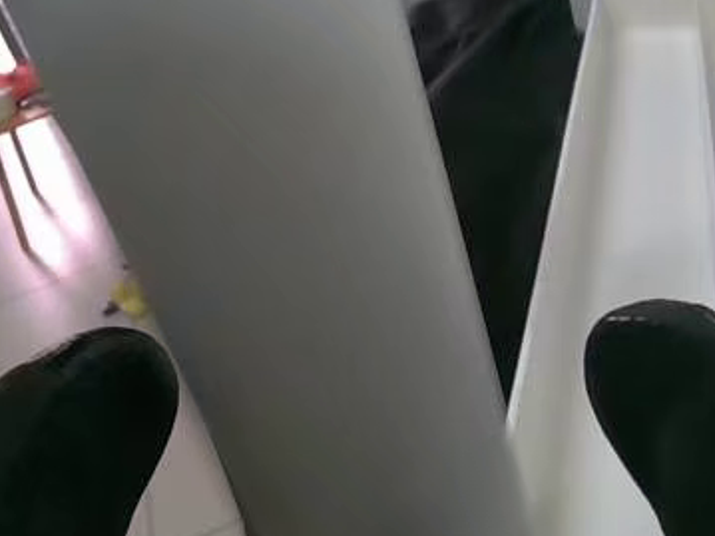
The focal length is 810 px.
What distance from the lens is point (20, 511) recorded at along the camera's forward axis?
65 mm

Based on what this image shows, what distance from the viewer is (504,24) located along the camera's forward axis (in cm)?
56.1

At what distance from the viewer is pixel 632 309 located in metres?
0.10

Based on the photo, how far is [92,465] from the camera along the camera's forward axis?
0.08 meters

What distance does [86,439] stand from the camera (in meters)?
0.08

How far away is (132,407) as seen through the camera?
88 millimetres

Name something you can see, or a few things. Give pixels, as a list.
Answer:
- leg (273, 299)

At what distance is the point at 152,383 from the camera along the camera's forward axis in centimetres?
8.9
